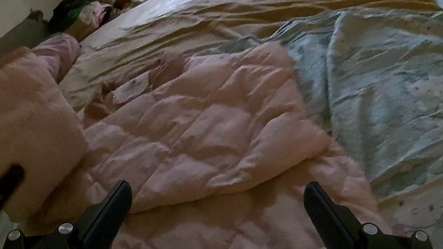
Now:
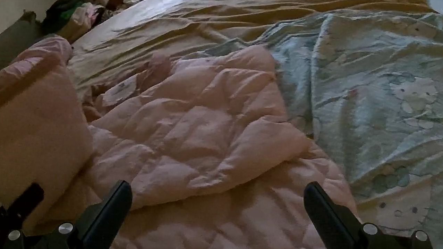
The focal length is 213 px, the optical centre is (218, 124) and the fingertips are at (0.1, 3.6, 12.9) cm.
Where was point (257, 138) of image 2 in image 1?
[278, 135]
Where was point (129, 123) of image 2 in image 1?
[142, 120]
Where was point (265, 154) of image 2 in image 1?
[286, 151]
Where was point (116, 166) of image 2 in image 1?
[129, 164]
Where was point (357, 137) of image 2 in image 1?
[375, 135]
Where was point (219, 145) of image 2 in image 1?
[239, 143]
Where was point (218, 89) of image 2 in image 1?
[236, 87]
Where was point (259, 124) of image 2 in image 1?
[279, 121]
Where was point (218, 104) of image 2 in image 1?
[236, 101]
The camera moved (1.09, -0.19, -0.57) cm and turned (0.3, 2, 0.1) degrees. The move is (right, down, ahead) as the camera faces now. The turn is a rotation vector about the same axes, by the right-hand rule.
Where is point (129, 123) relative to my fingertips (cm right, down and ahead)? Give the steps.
In image 1: (142, 120)
Lens distortion: small
Corrected for the turn = (142, 120) rotated by (-0.3, -2, -0.1) degrees = (134, 121)
Disparity in x = 134 - 129 = 5 px, too small to triangulate
Depth by eye ≈ 26.3 cm
Right of the camera ≈ -11.7 cm
Down from the camera ≈ -0.2 cm
Offset = (right, down, depth) - fingertips = (-11.7, -0.2, 26.3) - (0.1, 3.6, 12.9) = (-11.8, -3.8, 13.4) cm
Between the fingers? no
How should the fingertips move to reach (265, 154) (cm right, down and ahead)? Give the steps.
In image 1: (286, 151)
Lens distortion: too large to triangulate
Depth by eye ≈ 18.2 cm
Right of the camera ≈ 4.2 cm
Down from the camera ≈ 2.6 cm
Offset = (right, down, depth) - fingertips = (4.2, 2.6, 18.2) - (0.1, 3.6, 12.9) = (4.1, -1.0, 5.3) cm
Between the fingers? no
